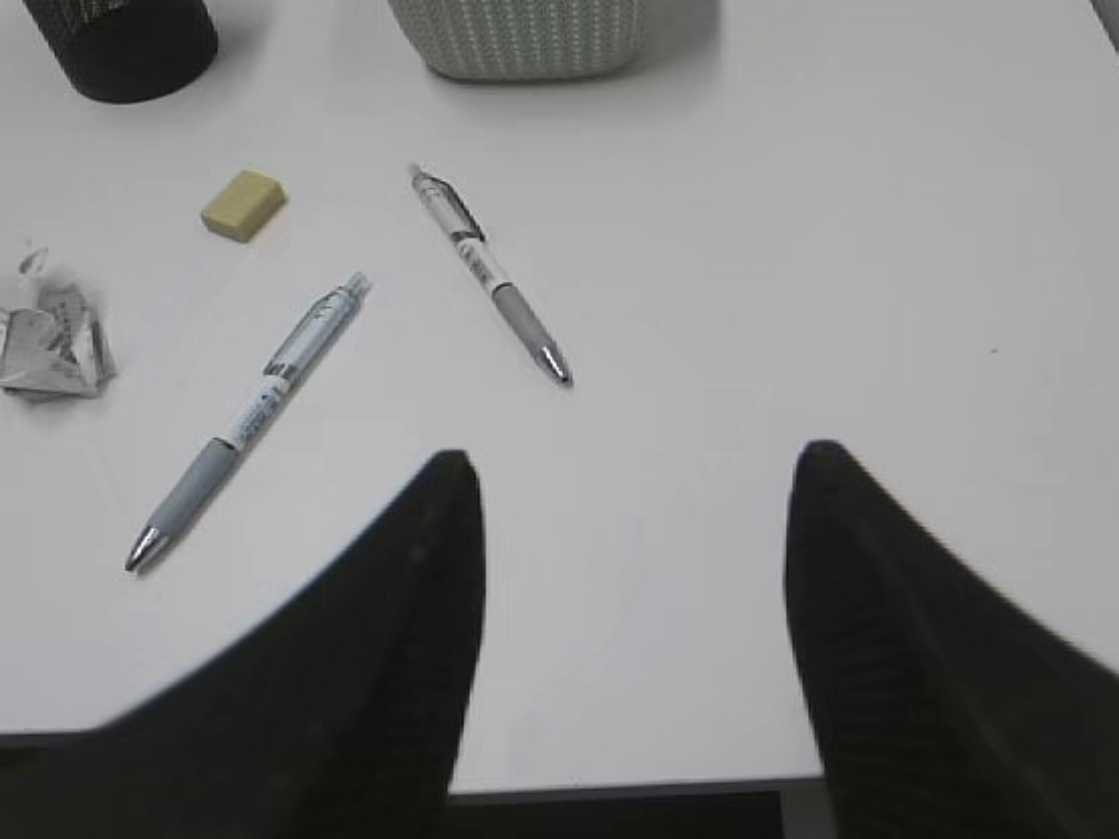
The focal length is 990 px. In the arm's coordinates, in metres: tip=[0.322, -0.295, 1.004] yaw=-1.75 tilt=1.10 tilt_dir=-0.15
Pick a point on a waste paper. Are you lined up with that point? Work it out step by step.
Waste paper: pixel (47, 337)
Going straight down, the gripper lands: below the image
Gap right in the image ≈ -0.243 m
Gap up in the image ≈ 0.192 m
Image right, in the arm's axes = (cos(yaw), sin(yaw)) = (cos(-1.75), sin(-1.75)) = (-0.178, -0.984)
Image up, in the arm's axes = (-sin(yaw), cos(yaw)) = (0.984, -0.178)
Move = gap right * image right + gap up * image up = -0.243 * (-0.178, -0.984) + 0.192 * (0.984, -0.178) = (0.232, 0.205) m
Goal = tip + move = (0.322, -0.295) + (0.232, 0.205) = (0.554, -0.090) m
Length of the move = sqrt(0.232^2 + 0.205^2) = 0.310 m
Lined up (within 0.02 m)? 0.310 >= 0.02, so no
